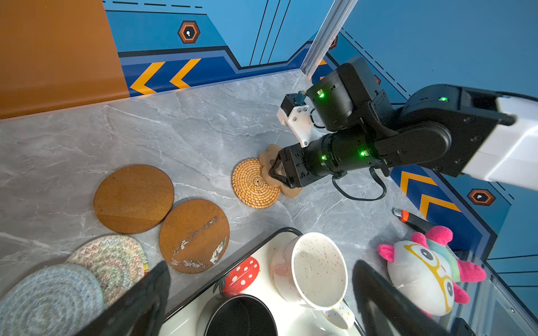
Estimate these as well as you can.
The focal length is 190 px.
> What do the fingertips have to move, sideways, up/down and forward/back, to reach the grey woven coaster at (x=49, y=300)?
25.3cm to the left, 14.9cm down, 7.5cm forward
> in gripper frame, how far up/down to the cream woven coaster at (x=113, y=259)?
14.2cm down
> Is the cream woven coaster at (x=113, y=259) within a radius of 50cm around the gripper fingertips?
Yep
